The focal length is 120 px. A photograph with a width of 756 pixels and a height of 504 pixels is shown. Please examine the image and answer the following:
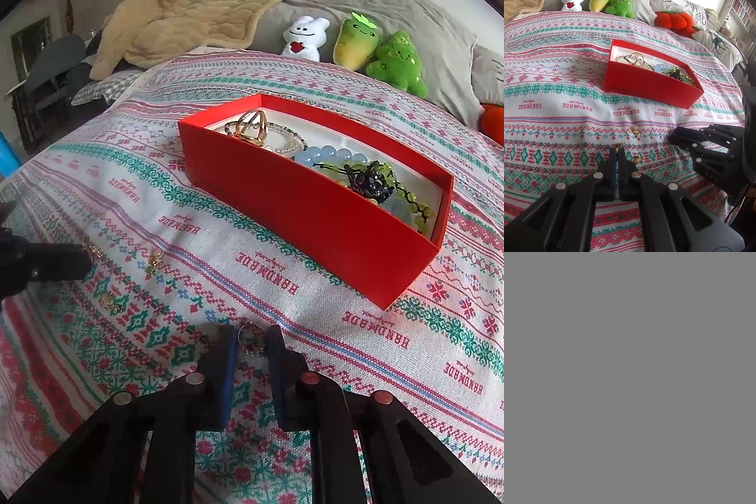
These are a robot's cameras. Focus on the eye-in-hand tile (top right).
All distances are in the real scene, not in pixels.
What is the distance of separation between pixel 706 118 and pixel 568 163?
28.1cm

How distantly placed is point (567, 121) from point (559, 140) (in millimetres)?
25

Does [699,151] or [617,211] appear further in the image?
[699,151]

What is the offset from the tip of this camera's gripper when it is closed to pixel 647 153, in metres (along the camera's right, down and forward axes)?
(0.038, 0.005, 0.019)

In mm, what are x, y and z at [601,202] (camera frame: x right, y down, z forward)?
(-25, 75, 96)

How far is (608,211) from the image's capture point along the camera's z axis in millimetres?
93

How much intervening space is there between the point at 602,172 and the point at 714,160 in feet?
0.441

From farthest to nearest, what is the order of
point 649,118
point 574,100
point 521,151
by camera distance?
point 649,118
point 574,100
point 521,151

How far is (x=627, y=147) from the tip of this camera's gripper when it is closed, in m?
0.018

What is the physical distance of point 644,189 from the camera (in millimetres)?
65

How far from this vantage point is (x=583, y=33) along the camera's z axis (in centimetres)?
22.4

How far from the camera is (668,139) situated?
6.78 inches

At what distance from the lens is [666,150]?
0.160 meters

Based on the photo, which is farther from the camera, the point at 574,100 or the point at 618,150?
the point at 574,100

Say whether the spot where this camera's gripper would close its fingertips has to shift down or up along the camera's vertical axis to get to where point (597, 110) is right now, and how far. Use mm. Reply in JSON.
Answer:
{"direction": "up", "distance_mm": 51}

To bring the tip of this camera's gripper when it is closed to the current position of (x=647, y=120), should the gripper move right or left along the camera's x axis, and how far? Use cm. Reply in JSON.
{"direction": "right", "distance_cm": 4.2}

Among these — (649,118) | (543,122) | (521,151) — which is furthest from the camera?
(649,118)

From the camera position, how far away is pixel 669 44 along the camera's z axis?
0.379 m

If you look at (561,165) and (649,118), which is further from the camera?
(649,118)

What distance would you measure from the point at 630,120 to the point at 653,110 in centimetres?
4.8

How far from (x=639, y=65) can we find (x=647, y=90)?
0.157 ft

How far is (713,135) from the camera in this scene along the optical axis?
0.156 metres

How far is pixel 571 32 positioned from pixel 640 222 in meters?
0.398

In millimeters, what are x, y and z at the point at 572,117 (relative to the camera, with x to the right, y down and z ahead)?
(-68, -10, 130)

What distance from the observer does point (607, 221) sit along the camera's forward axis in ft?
0.287

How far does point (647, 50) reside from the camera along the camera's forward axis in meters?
0.201

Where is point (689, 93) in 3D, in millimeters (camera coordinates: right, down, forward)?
(108, -56, 188)
